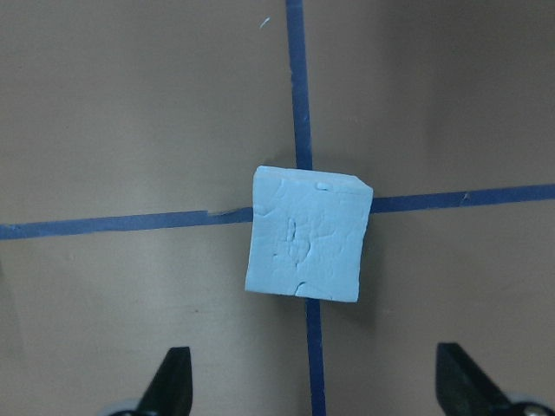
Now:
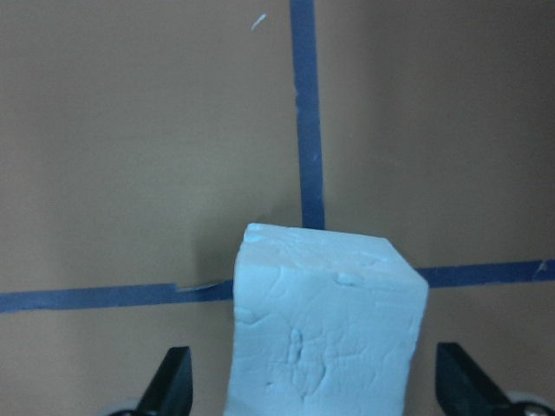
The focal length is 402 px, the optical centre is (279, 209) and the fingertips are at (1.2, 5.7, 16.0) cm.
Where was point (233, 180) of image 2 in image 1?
[248, 135]
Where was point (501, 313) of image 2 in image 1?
[439, 229]
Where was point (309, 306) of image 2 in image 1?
[300, 203]
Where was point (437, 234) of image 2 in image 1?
[391, 173]
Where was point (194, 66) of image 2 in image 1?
[220, 54]
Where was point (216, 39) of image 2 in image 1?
[235, 35]
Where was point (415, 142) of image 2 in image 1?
[375, 107]
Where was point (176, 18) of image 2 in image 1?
[208, 20]
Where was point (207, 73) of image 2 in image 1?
[229, 59]
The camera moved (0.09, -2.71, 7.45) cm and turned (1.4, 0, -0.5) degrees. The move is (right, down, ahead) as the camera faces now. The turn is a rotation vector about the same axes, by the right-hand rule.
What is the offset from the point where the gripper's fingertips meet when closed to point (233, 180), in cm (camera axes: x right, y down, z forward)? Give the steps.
Same point in image 1: (248, 135)
Lens distortion: small
With the camera's turn undone = (248, 135) rotated by (-1.4, 0, 0.5) degrees = (249, 145)
Shift in y = 145 − 180 = -35 px
Pixels from centre = 145 − 209 = -64 px
Depth = (focal length × move down − pixels from centre × move ahead) ÷ shift = (402 × (-2.71) − (-64) × 7.45) ÷ (-35) = (-1089.42 − (-476.8)) ÷ (-35) = -612.62 ÷ (-35) = 17.5 cm
Right of the camera = (x − centre x) × depth ÷ focal length = (233 − 279) × 17.5 ÷ 402 = -2.0 cm
Down from the camera = (y − centre y) × depth ÷ focal length = (180 − 209) × 17.5 ÷ 402 = -1.3 cm
Offset = (right, down, depth) − fingertips = (-2.0, -1.3, 17.5) − (1.2, 5.7, 16.0) = (-3.2, -7.0, 1.5) cm
Between the fingers? no
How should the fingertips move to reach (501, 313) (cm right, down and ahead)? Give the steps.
Same point in image 1: (439, 229)
Lens distortion: small
With the camera's turn undone = (439, 229) rotated by (-1.4, 0, 0.5) degrees = (439, 240)
Shift in y = 240 − 313 = -73 px
Pixels from centre = 240 − 209 = 31 px
Depth = (focal length × move down − pixels from centre × move ahead) ÷ shift = (402 × (-2.71) − 31 × 7.45) ÷ (-73) = (-1089.42 − 230.95) ÷ (-73) = -1320.37 ÷ (-73) = 18.1 cm
Right of the camera = (x − centre x) × depth ÷ focal length = (501 − 279) × 18.1 ÷ 402 = 10.0 cm
Down from the camera = (y − centre y) × depth ÷ focal length = (313 − 209) × 18.1 ÷ 402 = 4.7 cm
Offset = (right, down, depth) − fingertips = (10.0, 4.7, 18.1) − (1.2, 5.7, 16.0) = (8.8, -1.0, 2.1) cm
Between the fingers? no
